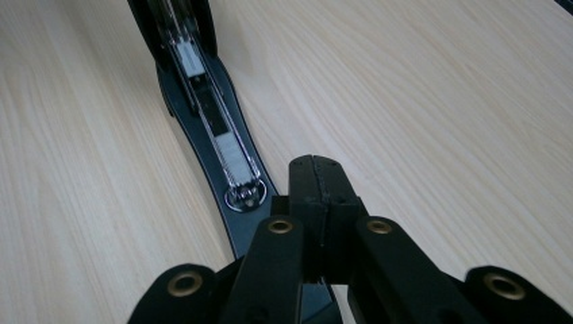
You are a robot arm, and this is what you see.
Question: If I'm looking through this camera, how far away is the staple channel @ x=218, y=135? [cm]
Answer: The camera is 18.2 cm from the staple channel @ x=218, y=135.

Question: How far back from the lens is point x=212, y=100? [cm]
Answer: Point x=212, y=100 sits about 19.2 cm away.

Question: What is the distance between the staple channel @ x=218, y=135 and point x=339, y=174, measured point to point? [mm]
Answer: It's about 101 mm.

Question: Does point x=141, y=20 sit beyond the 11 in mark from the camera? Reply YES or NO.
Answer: NO

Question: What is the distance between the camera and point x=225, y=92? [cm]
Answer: The camera is 21.8 cm from point x=225, y=92.

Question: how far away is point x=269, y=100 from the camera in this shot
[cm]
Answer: Close to 24.3 cm.

